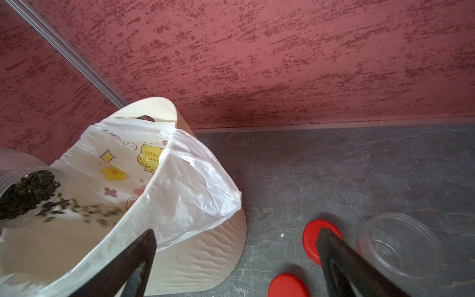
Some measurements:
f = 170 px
[request] How far back from the lens is the bin at 205,257 (millimeters)? Answer in JSON.
[reply] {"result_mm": 248}
[request] I need to center on the bin at 205,257. Shift left or right? Answer in JSON.
[reply] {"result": "left"}
[request] Does the hand have to go higher or lower in its camera image to point at the bin at 205,257? Answer in JSON.
[reply] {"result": "down"}
